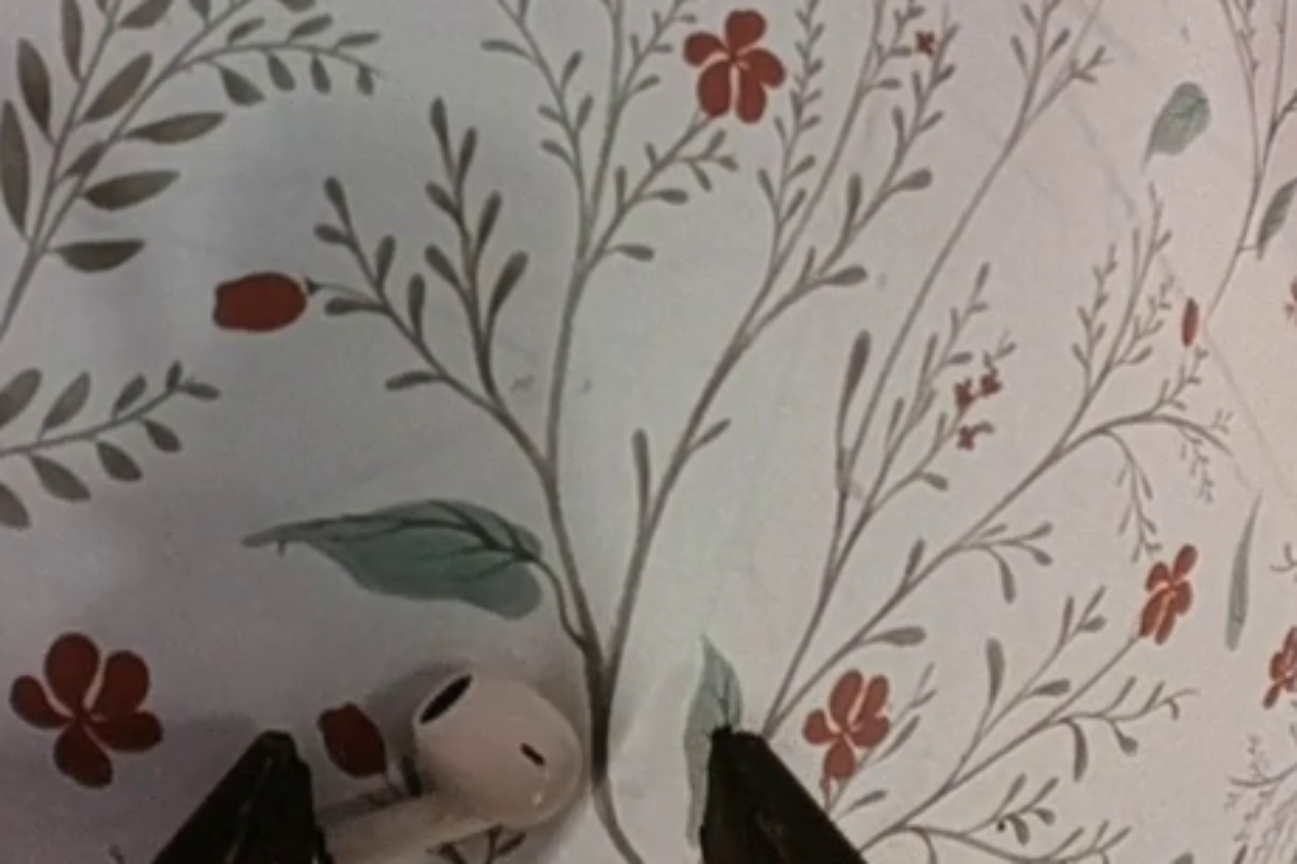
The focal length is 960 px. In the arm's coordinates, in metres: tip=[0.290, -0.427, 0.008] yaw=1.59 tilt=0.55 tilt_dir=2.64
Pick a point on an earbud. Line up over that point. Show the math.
Earbud: pixel (499, 755)
Spot straight below the gripper: (509, 777)
Gap right in the picture ≈ -0.002 m
Gap up in the picture ≈ 0.004 m
Picture right, in the arm's axes = (cos(yaw), sin(yaw)) = (cos(1.59), sin(1.59)) = (-0.019, 1.000)
Picture up, in the arm's axes = (-sin(yaw), cos(yaw)) = (-1.000, -0.019)
Move = gap right × picture right + gap up × picture up = -0.002 × (-0.019, 1.000) + 0.004 × (-1.000, -0.019) = (-0.004, -0.002) m
New position = tip + move = (0.290, -0.427) + (-0.004, -0.002) = (0.286, -0.429) m
Length of the move = √((-0.004)² + (-0.002)²) = 0.004 m
Already lined up (within 0.02 m)? 0.004 < 0.02, so yes
